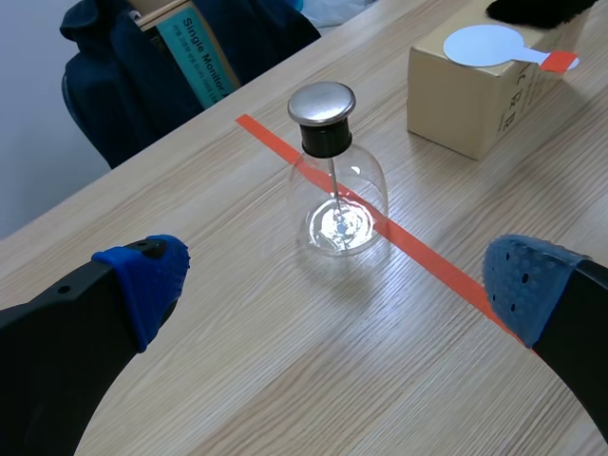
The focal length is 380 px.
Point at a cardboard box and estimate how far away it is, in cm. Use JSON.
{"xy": [463, 108], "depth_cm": 36.5}
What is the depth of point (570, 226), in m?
0.334
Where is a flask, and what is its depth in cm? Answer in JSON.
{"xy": [334, 213], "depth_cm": 33.2}
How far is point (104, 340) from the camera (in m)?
0.079
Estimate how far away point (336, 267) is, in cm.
36.1
